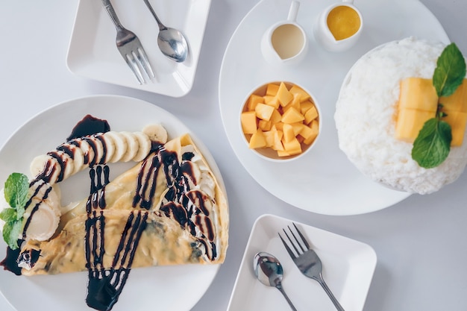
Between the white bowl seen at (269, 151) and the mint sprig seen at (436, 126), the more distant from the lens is the white bowl.
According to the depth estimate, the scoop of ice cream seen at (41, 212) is 61.7 centimetres from the camera.
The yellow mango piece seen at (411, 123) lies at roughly 54.0 centimetres from the camera.
